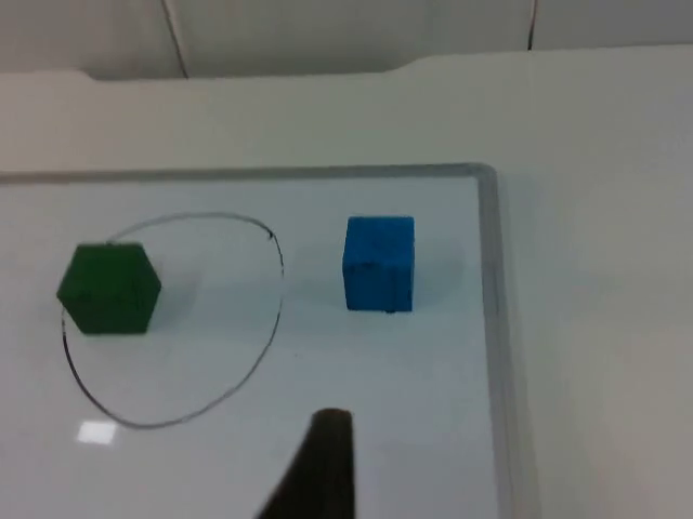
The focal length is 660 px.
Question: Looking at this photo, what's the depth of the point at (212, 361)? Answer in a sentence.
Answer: Measured from the camera, the point at (212, 361) is 488 millimetres away.

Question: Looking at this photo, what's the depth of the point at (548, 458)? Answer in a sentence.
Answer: Measured from the camera, the point at (548, 458) is 414 millimetres away.

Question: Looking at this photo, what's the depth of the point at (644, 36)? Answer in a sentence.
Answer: Measured from the camera, the point at (644, 36) is 717 millimetres away.

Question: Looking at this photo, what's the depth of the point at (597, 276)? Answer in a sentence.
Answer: Measured from the camera, the point at (597, 276) is 508 millimetres away.

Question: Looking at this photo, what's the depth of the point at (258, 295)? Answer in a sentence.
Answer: Measured from the camera, the point at (258, 295) is 526 millimetres away.

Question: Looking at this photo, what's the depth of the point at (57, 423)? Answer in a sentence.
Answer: Measured from the camera, the point at (57, 423) is 470 millimetres away.

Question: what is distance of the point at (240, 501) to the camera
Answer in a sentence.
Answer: The depth of the point at (240, 501) is 415 millimetres.

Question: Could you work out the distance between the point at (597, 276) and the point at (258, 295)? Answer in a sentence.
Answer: A straight line from the point at (597, 276) to the point at (258, 295) would be 263 millimetres long.

